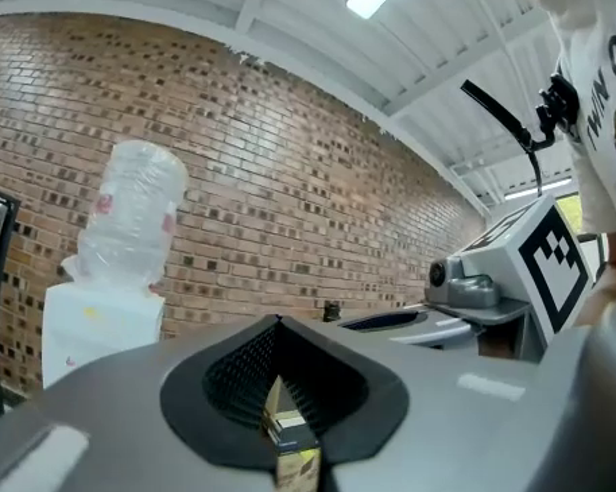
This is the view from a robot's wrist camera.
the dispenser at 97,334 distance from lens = 31 cm
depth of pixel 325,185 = 125 cm
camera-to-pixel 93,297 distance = 32 cm
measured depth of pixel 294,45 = 124 cm
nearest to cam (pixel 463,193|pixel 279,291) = pixel 279,291
